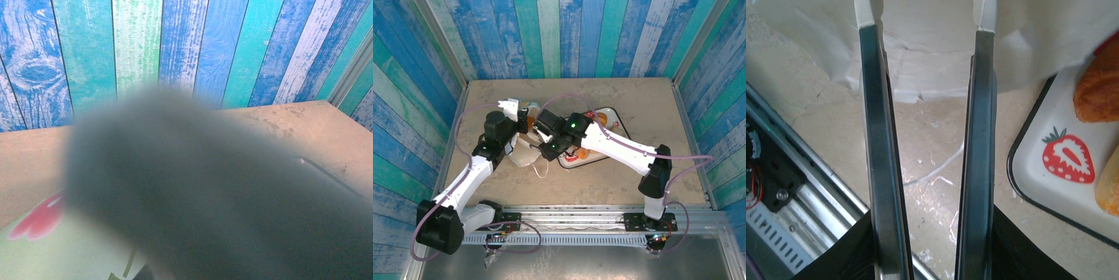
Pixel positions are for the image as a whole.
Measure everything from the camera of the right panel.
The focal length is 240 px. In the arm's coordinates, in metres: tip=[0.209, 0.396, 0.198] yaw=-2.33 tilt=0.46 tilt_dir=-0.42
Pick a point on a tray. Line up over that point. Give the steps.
Tray: pixel (1034, 170)
Spot straight below the gripper: (960, 151)
Error right in the image: about 0.082 m
Error up in the image: about -0.020 m
Image right, in the arm's axes = (cos(yaw), sin(yaw)) = (cos(-2.33), sin(-2.33)) = (-0.688, -0.725)
Image up, in the arm's axes = (-sin(yaw), cos(yaw)) = (0.725, -0.688)
Move = error right * image right + error up * image up = 0.082 * (-0.688, -0.725) + (-0.020) * (0.725, -0.688) = (-0.071, -0.046) m
New position = tip + move = (0.209, 0.396) + (-0.071, -0.046) = (0.138, 0.350) m
Length of the move = sqrt((-0.071)^2 + (-0.046)^2) = 0.085 m
Already lined up (within 0.02 m)? 0.085 >= 0.02, so no
